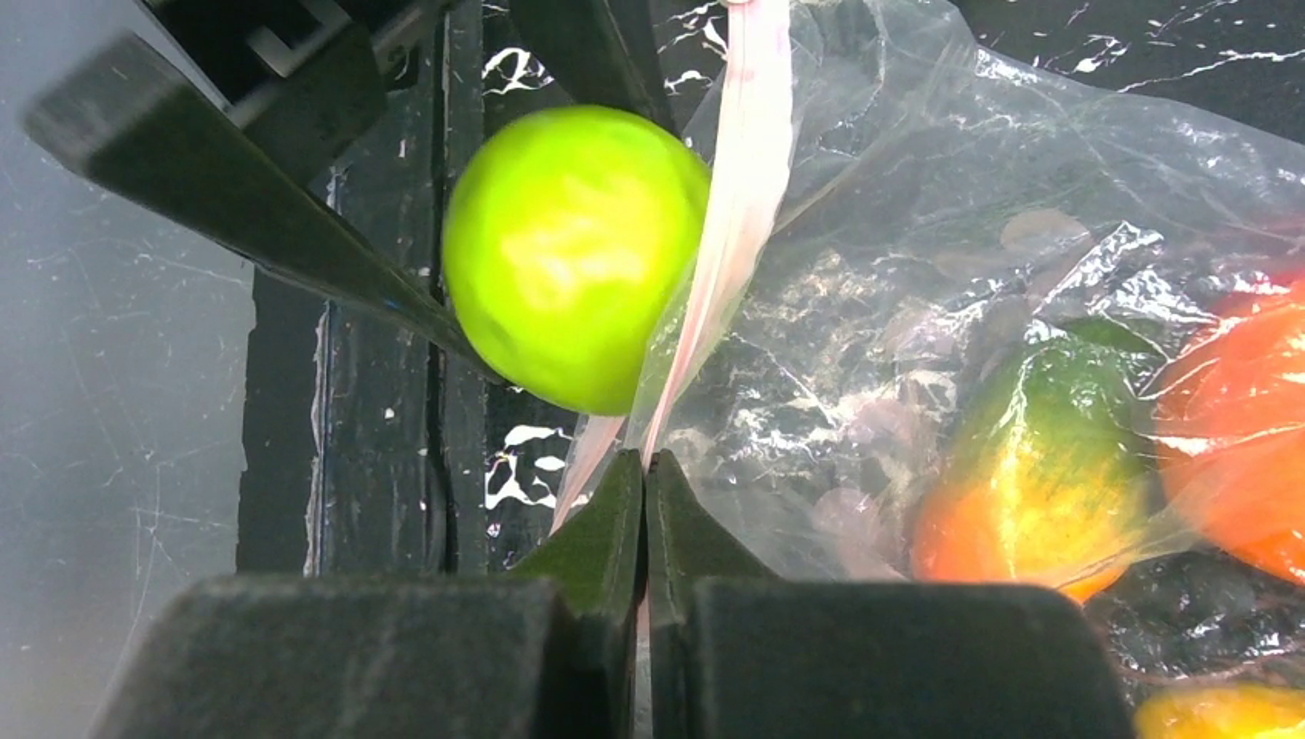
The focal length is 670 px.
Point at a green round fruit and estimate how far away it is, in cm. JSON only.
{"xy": [577, 207], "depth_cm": 14.9}
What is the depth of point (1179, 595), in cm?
21.4
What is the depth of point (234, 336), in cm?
38.7
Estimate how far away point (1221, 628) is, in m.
0.21
